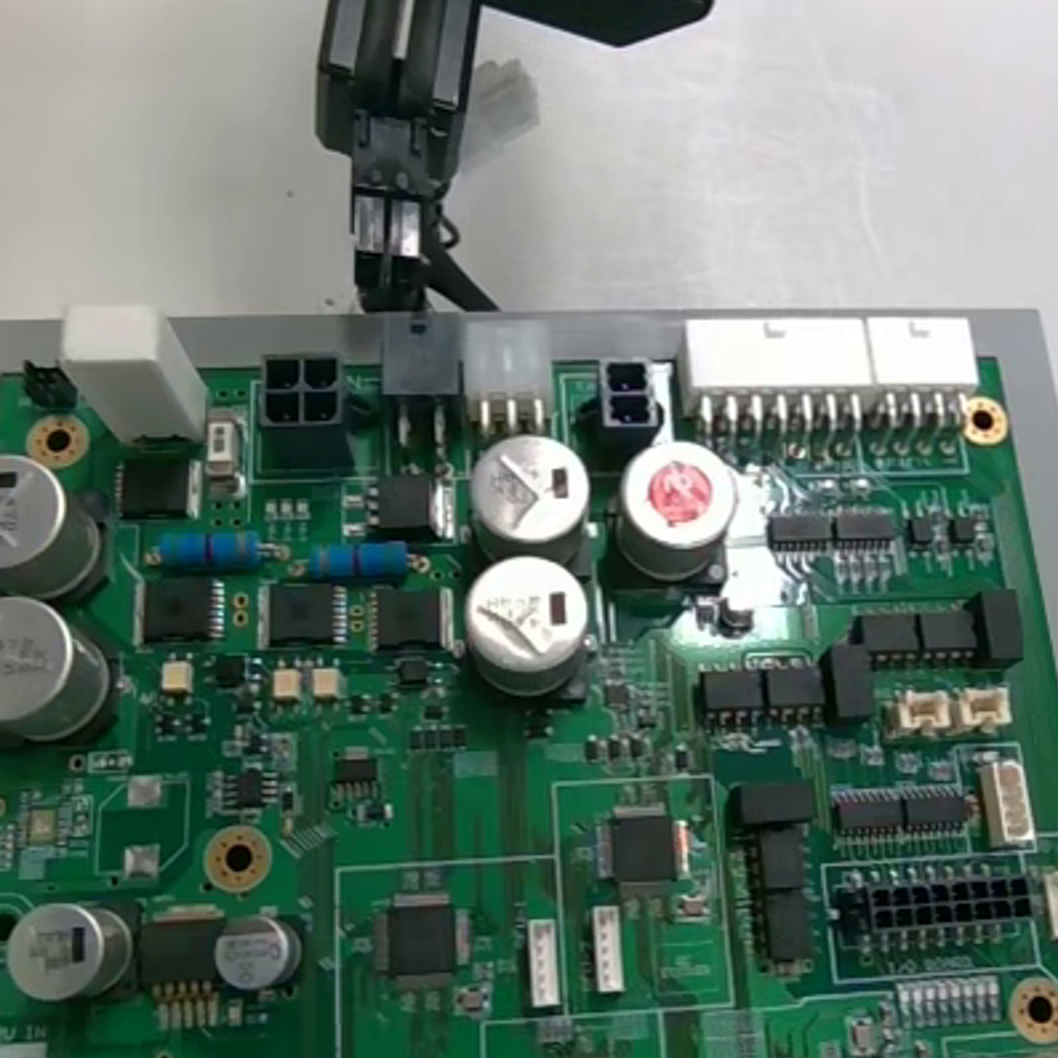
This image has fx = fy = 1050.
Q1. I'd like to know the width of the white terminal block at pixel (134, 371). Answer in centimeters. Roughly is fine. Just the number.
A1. 2

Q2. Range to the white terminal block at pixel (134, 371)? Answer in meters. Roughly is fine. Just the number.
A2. 0.15

